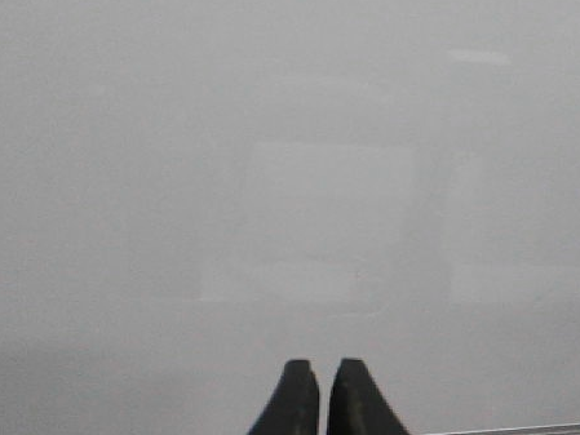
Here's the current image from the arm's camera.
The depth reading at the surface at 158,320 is 273 mm.
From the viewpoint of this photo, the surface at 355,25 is 249 mm away.
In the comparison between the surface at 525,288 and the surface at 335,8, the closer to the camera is the surface at 335,8.
